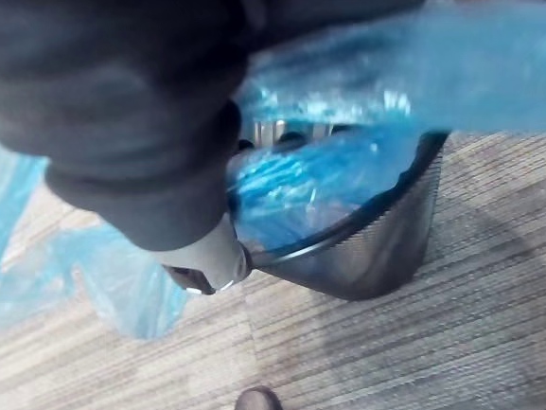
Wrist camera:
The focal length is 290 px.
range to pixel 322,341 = 395mm
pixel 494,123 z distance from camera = 76mm
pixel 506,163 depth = 386mm
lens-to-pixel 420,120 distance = 71mm
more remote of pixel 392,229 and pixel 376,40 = pixel 392,229
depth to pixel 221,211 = 81mm
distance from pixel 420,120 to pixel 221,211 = 56mm
